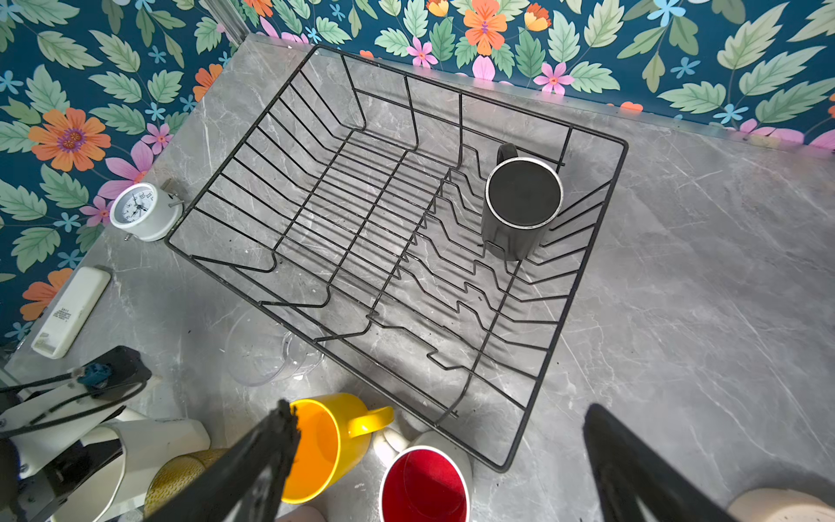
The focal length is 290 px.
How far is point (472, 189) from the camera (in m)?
0.453
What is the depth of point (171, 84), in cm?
62.5
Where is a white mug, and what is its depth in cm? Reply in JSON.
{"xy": [427, 477], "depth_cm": 31.8}
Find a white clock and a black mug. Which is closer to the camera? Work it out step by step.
White clock: pixel (146, 211), depth ≈ 48.3 cm
Black mug: pixel (523, 189), depth ≈ 30.3 cm
Depths: 30.3 < 48.3
Closer to the camera: black mug
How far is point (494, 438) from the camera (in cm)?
34.3
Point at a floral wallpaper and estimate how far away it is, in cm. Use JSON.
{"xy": [108, 68], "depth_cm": 53.7}
